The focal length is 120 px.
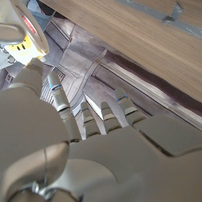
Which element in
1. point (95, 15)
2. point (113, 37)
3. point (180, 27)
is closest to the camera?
point (180, 27)

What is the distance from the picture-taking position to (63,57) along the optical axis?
23.97 inches

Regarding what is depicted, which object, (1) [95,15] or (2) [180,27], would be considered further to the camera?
(1) [95,15]

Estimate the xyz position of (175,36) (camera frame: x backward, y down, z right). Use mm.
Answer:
(-264, -106, 127)

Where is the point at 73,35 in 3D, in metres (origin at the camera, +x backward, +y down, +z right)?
(-0.588, -0.287, -0.133)

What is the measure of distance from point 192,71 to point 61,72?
472 mm

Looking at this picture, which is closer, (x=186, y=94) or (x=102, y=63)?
(x=186, y=94)

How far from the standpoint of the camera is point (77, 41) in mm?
588

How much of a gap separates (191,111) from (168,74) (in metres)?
0.128

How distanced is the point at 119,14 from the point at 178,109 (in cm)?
32.5

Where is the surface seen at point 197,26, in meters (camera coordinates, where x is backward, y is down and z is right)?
(-0.219, -0.098, 0.131)

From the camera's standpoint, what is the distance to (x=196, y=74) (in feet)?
1.103

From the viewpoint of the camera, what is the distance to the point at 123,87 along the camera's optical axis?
1.628ft

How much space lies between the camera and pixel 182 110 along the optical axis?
0.461 m

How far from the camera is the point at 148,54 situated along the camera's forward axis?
0.397m

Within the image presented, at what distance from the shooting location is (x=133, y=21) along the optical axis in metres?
0.296

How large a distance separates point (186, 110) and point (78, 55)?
44.0 centimetres

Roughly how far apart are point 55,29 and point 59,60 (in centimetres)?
14.2

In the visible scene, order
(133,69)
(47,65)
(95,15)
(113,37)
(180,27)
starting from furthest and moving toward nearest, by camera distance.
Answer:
(47,65) > (133,69) > (113,37) > (95,15) > (180,27)

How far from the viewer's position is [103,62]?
0.534 metres

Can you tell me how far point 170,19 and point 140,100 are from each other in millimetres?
274

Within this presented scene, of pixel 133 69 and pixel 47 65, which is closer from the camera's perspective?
pixel 133 69

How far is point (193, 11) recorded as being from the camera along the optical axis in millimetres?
202
